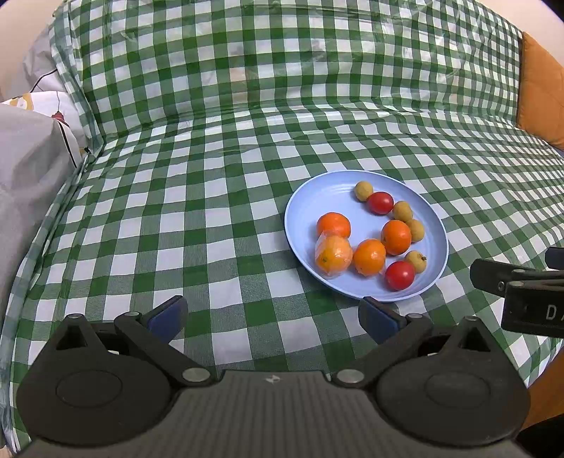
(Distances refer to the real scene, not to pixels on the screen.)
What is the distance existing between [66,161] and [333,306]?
1.742ft

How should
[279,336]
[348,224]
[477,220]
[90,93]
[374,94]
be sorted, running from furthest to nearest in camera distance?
[374,94] > [90,93] > [477,220] > [348,224] > [279,336]

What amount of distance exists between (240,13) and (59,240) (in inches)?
21.16

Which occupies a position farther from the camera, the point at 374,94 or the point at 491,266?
the point at 374,94

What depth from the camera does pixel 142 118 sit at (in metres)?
0.49

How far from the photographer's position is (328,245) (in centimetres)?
25.4

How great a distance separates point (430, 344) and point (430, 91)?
2.450 feet

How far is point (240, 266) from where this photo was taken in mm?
281

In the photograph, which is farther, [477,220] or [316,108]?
[316,108]

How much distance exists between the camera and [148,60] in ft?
1.34

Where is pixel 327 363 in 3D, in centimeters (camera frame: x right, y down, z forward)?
(4.6, 11.1, 20.6)

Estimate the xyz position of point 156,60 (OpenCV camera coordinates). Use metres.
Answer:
(-0.247, -0.364, 0.413)

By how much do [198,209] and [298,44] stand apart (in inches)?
16.88

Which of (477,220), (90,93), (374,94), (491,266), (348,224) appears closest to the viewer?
(491,266)

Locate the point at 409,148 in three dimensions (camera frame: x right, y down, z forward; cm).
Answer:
(25.5, -16.5, 43.0)

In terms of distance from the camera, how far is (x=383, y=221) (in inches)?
12.50

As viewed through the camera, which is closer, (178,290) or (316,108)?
(178,290)

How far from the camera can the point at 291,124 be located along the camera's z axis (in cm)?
48.3

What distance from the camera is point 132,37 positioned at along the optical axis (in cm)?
36.5

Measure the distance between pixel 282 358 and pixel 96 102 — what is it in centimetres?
60.4

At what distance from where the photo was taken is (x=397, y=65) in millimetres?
507

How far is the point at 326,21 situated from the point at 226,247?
54.1 centimetres

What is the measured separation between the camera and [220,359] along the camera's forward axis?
8.29 inches
